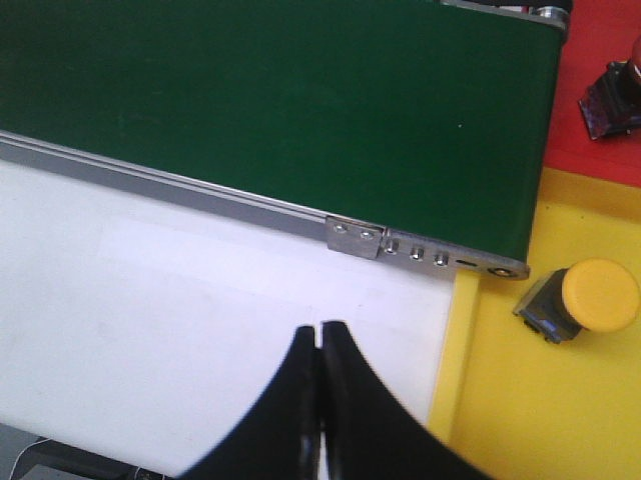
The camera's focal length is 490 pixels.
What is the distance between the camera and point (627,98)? 12.5 in.
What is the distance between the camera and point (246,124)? 11.6 in.
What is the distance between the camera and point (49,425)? 12.5 in.
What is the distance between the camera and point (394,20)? 12.1 in.
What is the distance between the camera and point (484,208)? 10.8 in.
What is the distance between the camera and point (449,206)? 10.9 in.
